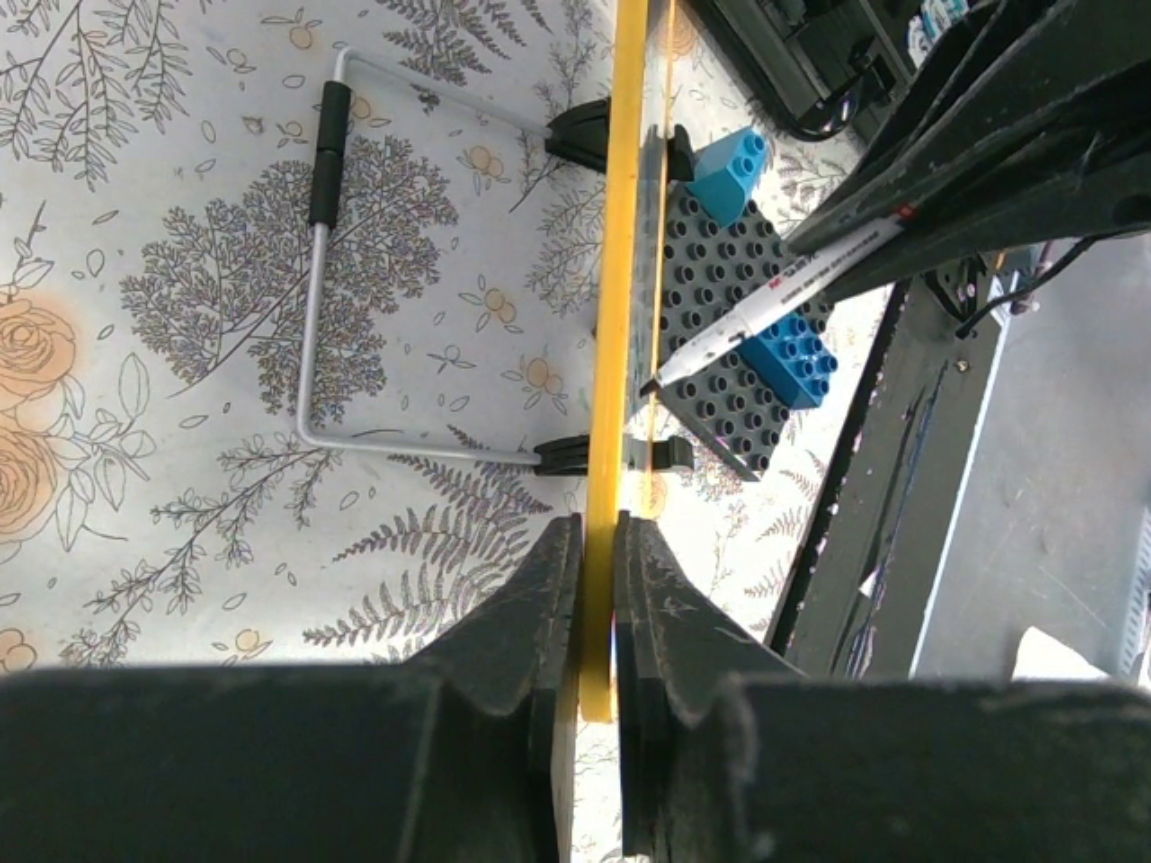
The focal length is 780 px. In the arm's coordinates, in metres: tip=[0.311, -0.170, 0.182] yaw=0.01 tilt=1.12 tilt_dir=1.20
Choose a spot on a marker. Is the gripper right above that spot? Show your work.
Marker: pixel (803, 279)
Where the gripper would land: (330, 533)
Error right in the picture ~ 0.071 m
Error up in the picture ~ 0.068 m
Picture right, in the arm's axes = (cos(yaw), sin(yaw)) = (cos(0.01), sin(0.01)) = (1.000, 0.010)
Picture up, in the arm's axes = (-sin(yaw), cos(yaw)) = (-0.010, 1.000)
Move = error right * picture right + error up * picture up = 0.071 * (1.000, 0.010) + 0.068 * (-0.010, 1.000) = (0.070, 0.069) m
New position = tip + move = (0.311, -0.170) + (0.070, 0.069) = (0.381, -0.101) m
Distance to move = sqrt(0.070**2 + 0.069**2) = 0.098 m
Lined up (within 0.02 m)? 0.098 >= 0.02, so no
